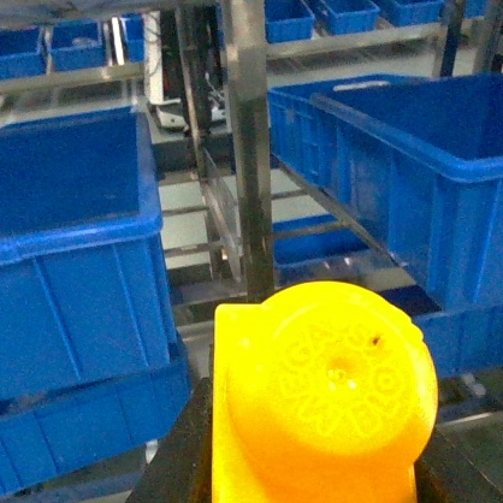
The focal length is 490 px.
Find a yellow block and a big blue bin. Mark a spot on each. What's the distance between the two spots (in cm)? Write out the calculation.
Yellow block: pixel (326, 383), depth ≈ 6.5 cm
Big blue bin: pixel (492, 196), depth ≈ 45.2 cm
Offset in the image plane ≈ 23.8 cm
Depth offset = 45.2 - 6.5 = 38.7 cm
Total distance = √(offset in the image plane² + depth offset²) = √(23.8² + 38.7²) = 45.4 cm
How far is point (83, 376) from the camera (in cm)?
47.2
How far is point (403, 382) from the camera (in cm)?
6.6
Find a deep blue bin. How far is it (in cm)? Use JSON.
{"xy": [13, 445], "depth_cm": 82.3}
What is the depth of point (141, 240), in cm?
40.8
